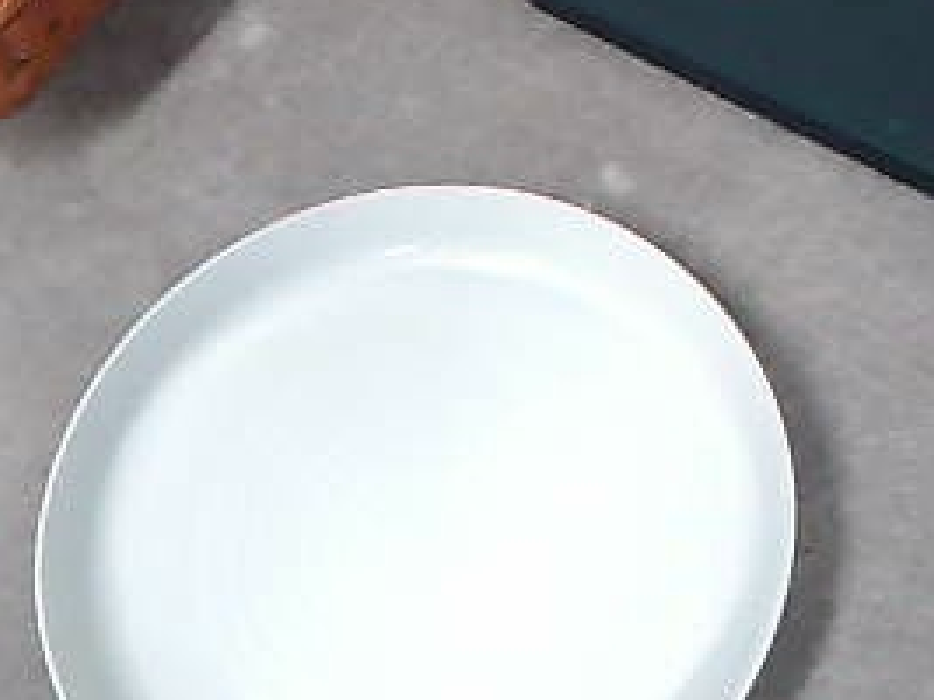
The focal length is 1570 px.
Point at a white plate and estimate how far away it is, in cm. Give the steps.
Pixel: (418, 537)
Endpoints: (36, 547), (795, 547)
Size in pixels = 795 - 36 = 759 px
Real size ≈ 18.5 cm
Distance from the camera = focal length × real size / size in pixels = 1570 × 18.5 / 759 = 38.3 cm
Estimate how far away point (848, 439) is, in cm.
37.0
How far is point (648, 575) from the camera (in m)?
0.37
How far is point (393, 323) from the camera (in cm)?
41.5
